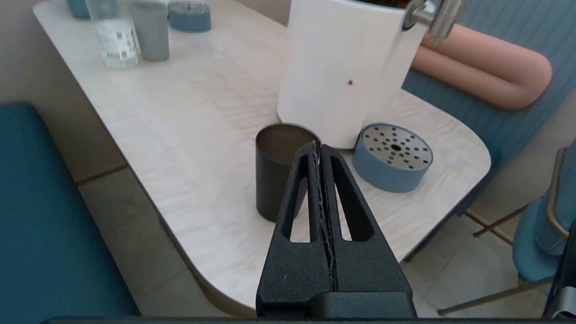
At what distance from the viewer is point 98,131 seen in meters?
1.28

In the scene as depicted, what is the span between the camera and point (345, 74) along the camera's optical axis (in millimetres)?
428

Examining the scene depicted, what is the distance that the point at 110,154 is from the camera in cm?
138.5

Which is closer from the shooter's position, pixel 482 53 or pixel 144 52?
pixel 144 52

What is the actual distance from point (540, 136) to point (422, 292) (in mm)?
775

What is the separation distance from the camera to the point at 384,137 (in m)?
0.50

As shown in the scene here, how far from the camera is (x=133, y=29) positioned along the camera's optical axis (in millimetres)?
646

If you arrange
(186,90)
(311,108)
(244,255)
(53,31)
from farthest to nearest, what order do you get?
(53,31) → (186,90) → (311,108) → (244,255)

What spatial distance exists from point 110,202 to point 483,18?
1.73 meters

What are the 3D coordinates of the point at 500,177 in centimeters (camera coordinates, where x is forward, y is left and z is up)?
(131.3, -96.4, -6.6)

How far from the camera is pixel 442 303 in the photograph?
1137 mm

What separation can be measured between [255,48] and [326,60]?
1.590ft

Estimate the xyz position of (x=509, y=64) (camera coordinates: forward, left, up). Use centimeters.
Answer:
(106.7, -81.5, 36.0)

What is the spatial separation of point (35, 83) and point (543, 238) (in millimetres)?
1715

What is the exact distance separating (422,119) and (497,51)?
0.69 metres

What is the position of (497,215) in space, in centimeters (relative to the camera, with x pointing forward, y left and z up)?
(139.6, -101.0, -25.6)

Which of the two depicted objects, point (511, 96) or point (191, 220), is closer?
point (191, 220)

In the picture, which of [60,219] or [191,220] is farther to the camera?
[60,219]

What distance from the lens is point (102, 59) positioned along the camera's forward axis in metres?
0.69

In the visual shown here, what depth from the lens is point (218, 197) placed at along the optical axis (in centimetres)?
41.8

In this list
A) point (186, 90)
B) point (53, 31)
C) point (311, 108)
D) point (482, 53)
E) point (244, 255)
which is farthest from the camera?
point (482, 53)

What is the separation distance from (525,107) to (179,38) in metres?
1.26

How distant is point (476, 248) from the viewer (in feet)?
4.46
